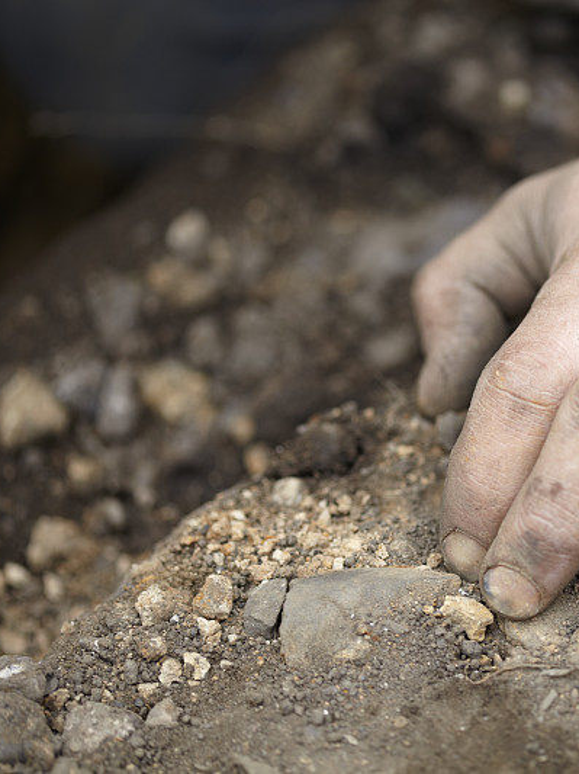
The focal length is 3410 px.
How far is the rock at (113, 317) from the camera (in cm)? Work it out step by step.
Edges: (113, 272), (114, 353)
True size ≈ 2.1 cm
Apparent size = sqrt((114 - 113)^2 + (353 - 272)^2) = 81 px
Distance from the camera = focal length * true size / apparent size = 3410 * 2.1 / 81 = 88.4 cm
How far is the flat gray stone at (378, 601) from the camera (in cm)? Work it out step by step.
Edges: (279, 629), (457, 590)
True size ≈ 3.9 cm
Apparent size = sqrt((457 - 279)^2 + (629 - 590)^2) = 182 px
Distance from the camera = focal length * true size / apparent size = 3410 * 3.9 / 182 = 73.1 cm
